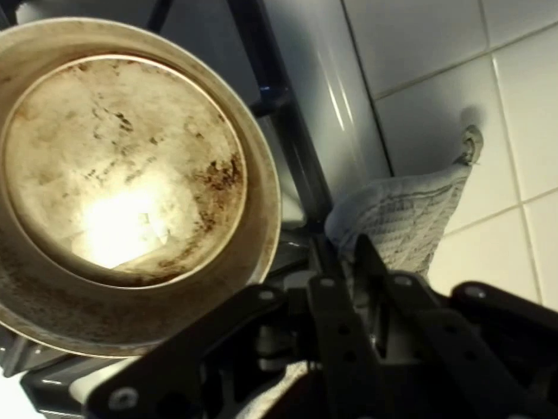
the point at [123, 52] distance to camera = 8.8 inches
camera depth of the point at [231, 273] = 9.8 inches
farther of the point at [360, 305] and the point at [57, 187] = The point at [57, 187]
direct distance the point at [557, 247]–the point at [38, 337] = 14.0 inches
